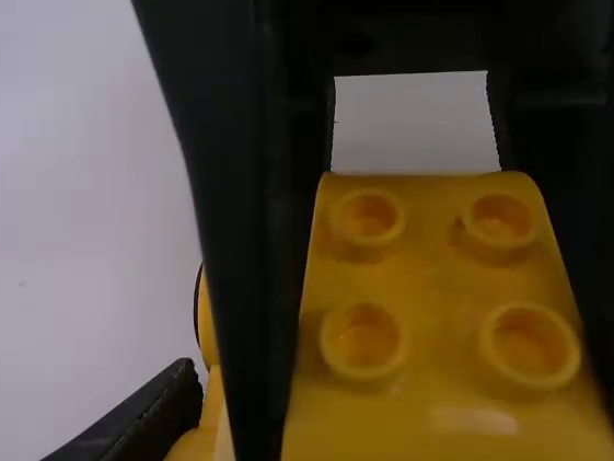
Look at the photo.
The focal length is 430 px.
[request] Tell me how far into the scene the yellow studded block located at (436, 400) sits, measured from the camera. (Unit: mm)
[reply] Around 47 millimeters.
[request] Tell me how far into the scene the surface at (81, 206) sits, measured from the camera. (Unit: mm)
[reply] Around 158 millimeters.
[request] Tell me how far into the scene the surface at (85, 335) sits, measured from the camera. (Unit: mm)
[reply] Around 125 millimeters.
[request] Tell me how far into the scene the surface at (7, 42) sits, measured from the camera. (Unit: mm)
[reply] Around 250 millimeters.
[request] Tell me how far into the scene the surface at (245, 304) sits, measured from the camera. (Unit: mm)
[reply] Around 46 millimeters.
